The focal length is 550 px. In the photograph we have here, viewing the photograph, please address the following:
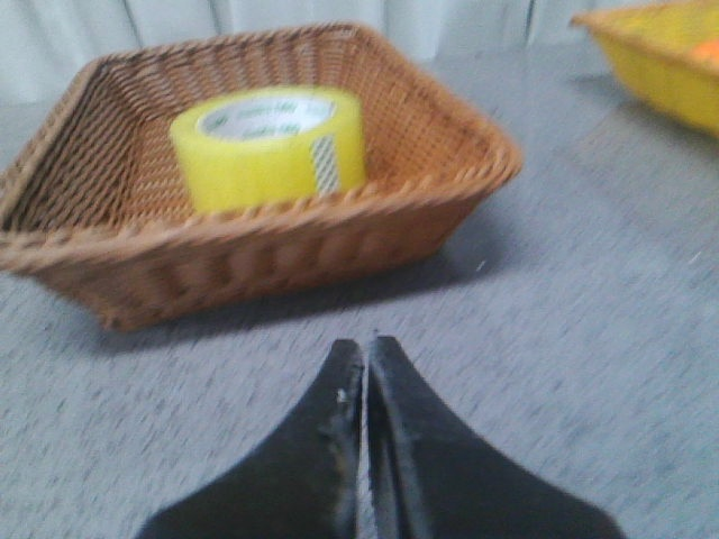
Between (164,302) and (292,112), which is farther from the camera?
(292,112)

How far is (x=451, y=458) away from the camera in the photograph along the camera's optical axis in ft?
0.22

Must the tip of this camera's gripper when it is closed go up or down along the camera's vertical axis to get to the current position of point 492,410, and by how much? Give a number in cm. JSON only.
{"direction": "down", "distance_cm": 3.0}

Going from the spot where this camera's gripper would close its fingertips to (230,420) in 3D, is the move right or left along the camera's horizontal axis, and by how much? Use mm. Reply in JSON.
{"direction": "left", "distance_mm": 51}

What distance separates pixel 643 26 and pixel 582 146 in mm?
164

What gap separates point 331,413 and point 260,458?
1.5 centimetres

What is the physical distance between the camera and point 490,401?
21.8cm

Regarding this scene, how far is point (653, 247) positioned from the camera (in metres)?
0.29

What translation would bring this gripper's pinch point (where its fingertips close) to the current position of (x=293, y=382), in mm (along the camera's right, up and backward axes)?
(-28, -24, -117)

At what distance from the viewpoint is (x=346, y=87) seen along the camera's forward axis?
487mm

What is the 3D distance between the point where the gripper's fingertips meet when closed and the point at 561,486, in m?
0.11

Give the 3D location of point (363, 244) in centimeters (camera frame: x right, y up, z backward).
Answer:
(0.1, 0.1, -25.4)

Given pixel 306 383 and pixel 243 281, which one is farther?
pixel 243 281

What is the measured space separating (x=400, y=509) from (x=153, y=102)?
1.607 feet

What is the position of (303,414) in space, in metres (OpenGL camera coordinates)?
(-0.008, -0.024, -0.080)

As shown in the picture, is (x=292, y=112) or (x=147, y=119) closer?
(x=292, y=112)

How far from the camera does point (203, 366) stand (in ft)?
0.81

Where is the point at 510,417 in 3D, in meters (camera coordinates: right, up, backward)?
(0.057, -0.064, -0.211)

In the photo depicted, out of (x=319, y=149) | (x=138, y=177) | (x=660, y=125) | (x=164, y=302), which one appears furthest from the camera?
(x=660, y=125)

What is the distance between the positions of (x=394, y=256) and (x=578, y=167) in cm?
17.7

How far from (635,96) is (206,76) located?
14.77 inches

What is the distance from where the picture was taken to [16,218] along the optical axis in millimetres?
249

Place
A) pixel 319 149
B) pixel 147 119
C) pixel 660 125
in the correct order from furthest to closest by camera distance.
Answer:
1. pixel 147 119
2. pixel 660 125
3. pixel 319 149

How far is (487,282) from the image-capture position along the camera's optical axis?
0.28m

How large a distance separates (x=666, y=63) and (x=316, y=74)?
0.28 metres

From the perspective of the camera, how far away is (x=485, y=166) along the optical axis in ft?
0.81

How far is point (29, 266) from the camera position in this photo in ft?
0.68
